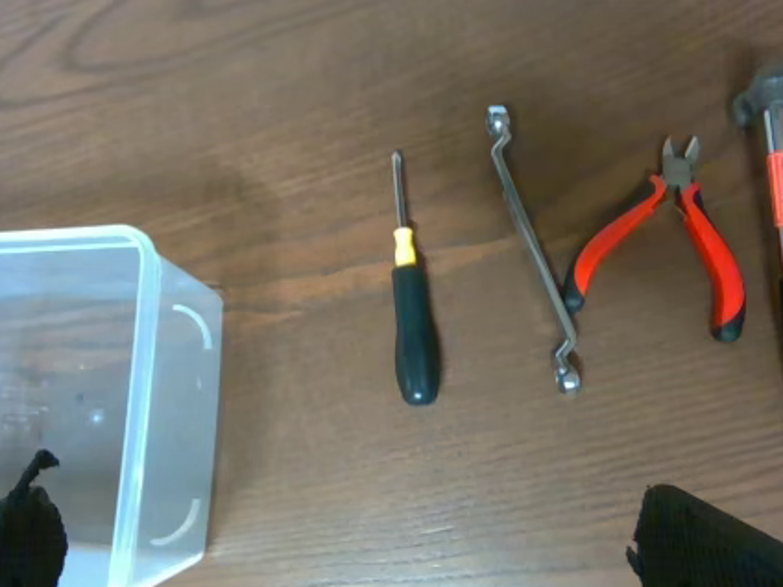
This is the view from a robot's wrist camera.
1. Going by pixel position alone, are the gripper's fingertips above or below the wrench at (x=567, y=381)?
The gripper's fingertips appear below the wrench at (x=567, y=381) in the camera image.
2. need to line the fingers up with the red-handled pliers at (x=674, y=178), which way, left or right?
For the red-handled pliers at (x=674, y=178), it's right.
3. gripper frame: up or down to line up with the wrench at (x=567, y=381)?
The gripper should go down.
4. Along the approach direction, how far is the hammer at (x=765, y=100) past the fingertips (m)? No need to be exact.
That'd be 0.22 m.
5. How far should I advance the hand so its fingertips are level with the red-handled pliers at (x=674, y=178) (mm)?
I'd say 234 mm.
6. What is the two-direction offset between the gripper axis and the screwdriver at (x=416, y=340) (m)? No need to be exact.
Go 0.04 m right and 0.07 m down.
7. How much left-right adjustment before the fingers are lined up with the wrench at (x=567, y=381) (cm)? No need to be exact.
It's 11 cm right.
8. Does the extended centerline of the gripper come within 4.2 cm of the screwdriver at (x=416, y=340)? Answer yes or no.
No.
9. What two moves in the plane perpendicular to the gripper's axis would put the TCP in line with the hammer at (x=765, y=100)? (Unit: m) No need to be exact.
Shift 0.20 m right and 0.05 m up.
